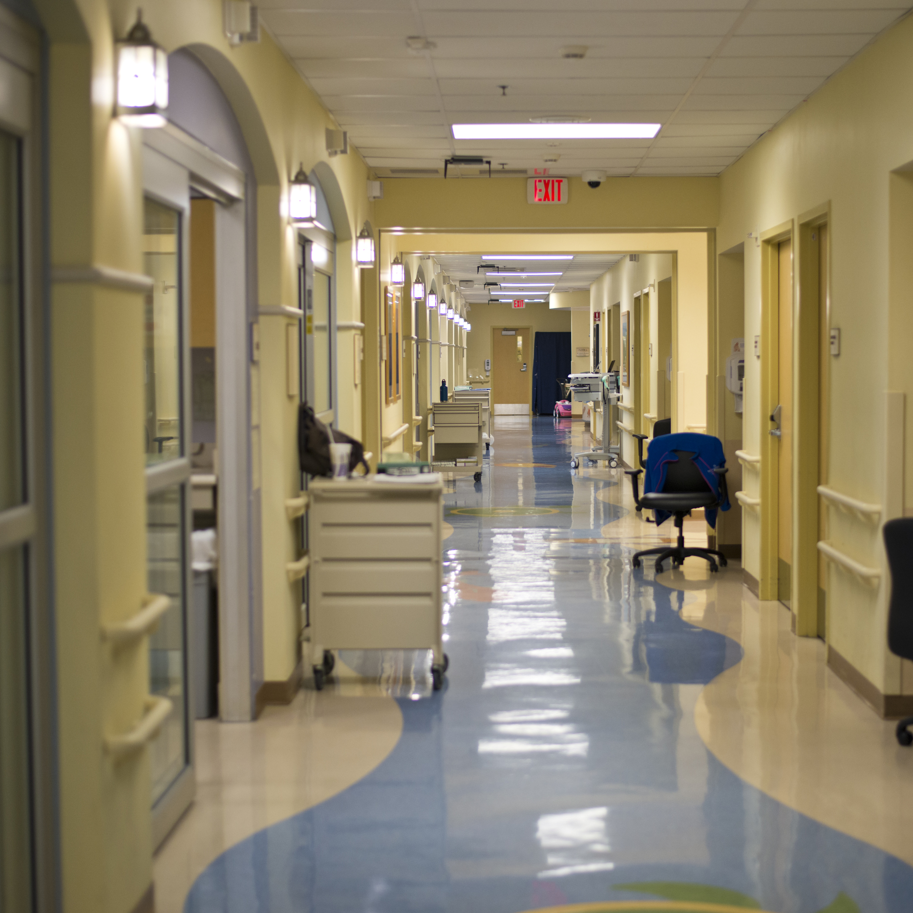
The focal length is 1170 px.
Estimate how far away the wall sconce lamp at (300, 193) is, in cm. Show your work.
Opposite edges: (302, 169), (302, 223)
True span ~ 24.5 cm
Span in pixels = 223 - 169 = 54 px
Depth = focal length * true span / span in pixels = 1170 * 24.5 / 54 = 530.8 cm
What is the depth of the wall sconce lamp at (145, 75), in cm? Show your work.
Opposite edges: (137, 9), (136, 126)
True span ~ 28.8 cm
Span in pixels = sqrt((137 - 136)**2 + (126 - 9)**2) = 117 px
Depth = focal length * true span / span in pixels = 1170 * 28.8 / 117 = 288.0 cm
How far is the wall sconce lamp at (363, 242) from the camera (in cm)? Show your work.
Opposite edges: (366, 222), (367, 268)
True span ~ 28.6 cm
Span in pixels = sqrt((367 - 366)**2 + (268 - 222)**2) = 46 px
Depth = focal length * true span / span in pixels = 1170 * 28.6 / 46 = 727.4 cm
